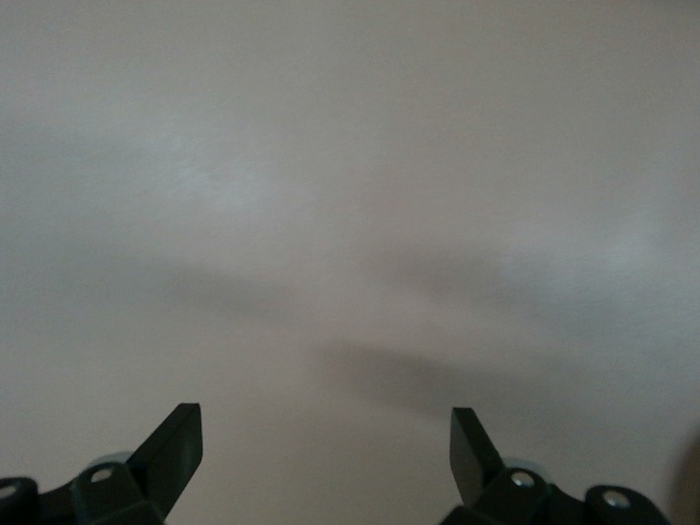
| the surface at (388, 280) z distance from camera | 305 millimeters |
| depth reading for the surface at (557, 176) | 295 millimeters |
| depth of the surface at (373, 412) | 315 millimeters |
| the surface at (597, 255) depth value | 299 millimeters |
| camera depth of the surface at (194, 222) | 304 millimeters |
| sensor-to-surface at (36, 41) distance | 294 millimeters |
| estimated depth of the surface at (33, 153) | 302 millimeters |
